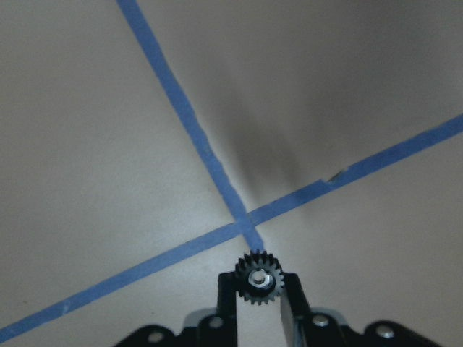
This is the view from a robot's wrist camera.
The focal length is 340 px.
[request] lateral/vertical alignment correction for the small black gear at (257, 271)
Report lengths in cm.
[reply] Left: 0.1 cm; up: 1.7 cm.
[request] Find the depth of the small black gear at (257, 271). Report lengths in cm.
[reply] 14.7 cm.
